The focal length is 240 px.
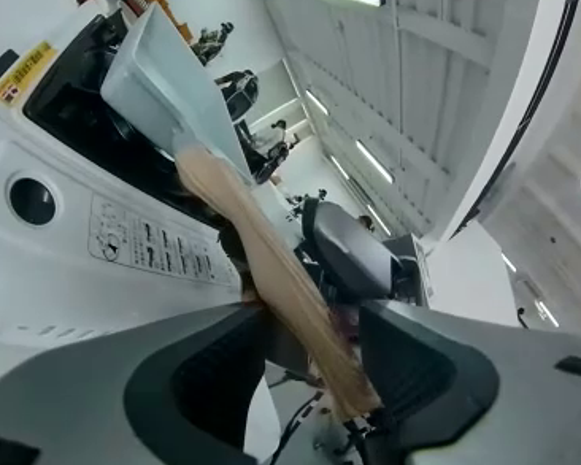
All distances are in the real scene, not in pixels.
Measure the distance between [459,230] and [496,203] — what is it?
1841mm

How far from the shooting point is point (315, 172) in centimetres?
642.2

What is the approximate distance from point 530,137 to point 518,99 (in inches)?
135.80

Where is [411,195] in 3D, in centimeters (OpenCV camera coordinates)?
(241.8, -66.2, 437.3)

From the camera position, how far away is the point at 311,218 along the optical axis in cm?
10.1

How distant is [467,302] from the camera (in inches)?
165.28

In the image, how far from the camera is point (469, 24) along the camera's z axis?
103.3 centimetres

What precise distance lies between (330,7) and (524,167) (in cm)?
498.7

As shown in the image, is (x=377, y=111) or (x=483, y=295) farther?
(x=483, y=295)

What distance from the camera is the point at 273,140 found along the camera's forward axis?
3.645 meters

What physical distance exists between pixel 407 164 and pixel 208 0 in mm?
5283

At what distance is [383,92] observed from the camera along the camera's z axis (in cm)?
284.9

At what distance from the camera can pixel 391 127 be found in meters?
3.271

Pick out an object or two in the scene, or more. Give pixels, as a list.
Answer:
- handle (275, 259)

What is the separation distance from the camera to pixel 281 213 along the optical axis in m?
5.339

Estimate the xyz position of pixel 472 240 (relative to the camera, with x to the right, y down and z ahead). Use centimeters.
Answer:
(414.8, 36.1, 470.6)

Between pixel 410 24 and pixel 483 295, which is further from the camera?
pixel 483 295

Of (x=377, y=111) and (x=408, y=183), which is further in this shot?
(x=408, y=183)
